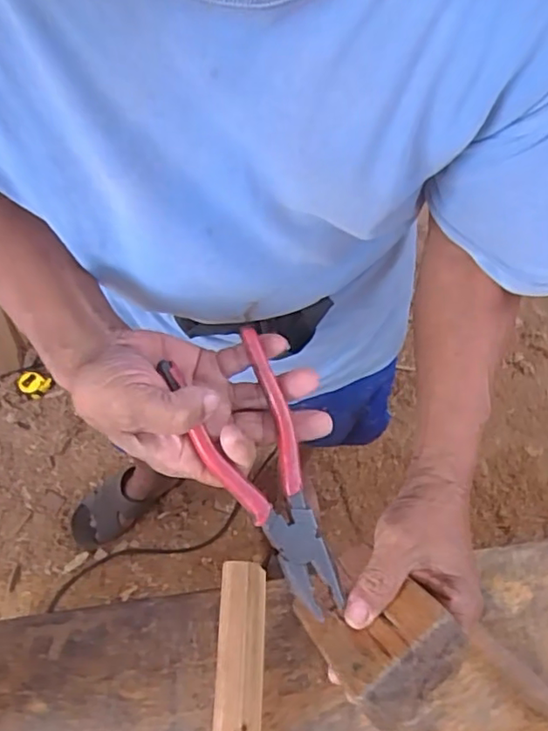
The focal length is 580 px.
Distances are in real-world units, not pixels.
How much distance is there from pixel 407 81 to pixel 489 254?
0.640 feet

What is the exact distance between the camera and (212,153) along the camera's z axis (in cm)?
30.6

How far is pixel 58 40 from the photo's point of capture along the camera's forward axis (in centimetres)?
24.1

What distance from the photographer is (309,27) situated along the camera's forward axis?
0.237 metres

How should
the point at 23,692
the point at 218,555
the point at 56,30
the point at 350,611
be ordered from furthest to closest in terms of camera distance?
the point at 218,555 → the point at 23,692 → the point at 350,611 → the point at 56,30

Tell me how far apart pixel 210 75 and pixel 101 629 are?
0.577 m

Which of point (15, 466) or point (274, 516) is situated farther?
point (15, 466)

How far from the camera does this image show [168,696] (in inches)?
23.63

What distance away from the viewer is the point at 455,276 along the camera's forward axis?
0.452 metres

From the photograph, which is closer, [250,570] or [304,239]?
[304,239]

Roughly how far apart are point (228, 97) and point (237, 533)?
3.638 feet

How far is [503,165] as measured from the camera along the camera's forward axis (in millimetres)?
324

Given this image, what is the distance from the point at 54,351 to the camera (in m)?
0.391

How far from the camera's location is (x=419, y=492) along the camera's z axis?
406mm

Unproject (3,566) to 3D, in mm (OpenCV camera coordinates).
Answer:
(-582, 432, 1238)

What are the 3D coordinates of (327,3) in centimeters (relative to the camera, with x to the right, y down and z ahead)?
(2.1, -14.4, 22.9)

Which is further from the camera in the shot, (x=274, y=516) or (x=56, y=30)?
(x=274, y=516)

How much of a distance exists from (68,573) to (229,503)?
1.213 feet

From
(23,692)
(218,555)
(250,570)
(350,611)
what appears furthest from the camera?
(218,555)

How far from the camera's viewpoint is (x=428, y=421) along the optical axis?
44.3 cm

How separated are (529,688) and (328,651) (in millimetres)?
341

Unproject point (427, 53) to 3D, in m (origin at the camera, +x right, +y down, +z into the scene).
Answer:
(0.066, -0.135, 0.250)

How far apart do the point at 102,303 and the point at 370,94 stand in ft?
0.783
